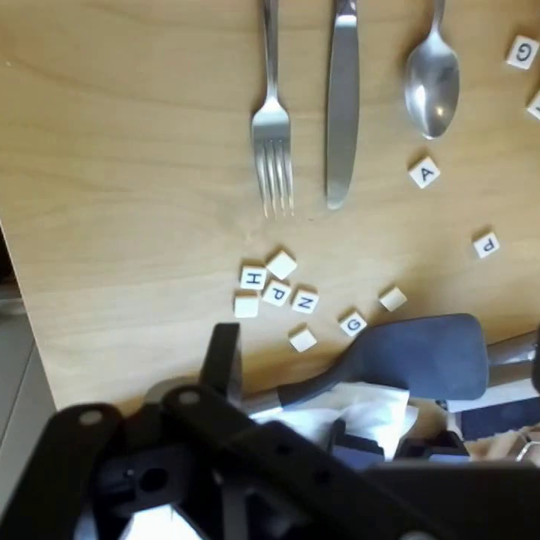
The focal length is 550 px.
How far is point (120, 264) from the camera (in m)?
0.422
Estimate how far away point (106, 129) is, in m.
0.367
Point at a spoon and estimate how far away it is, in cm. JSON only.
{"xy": [432, 73], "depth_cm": 37.9}
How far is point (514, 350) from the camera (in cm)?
55.3
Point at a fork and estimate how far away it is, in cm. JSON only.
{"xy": [269, 122], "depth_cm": 38.3}
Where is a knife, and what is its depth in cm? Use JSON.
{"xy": [342, 79], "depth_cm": 37.7}
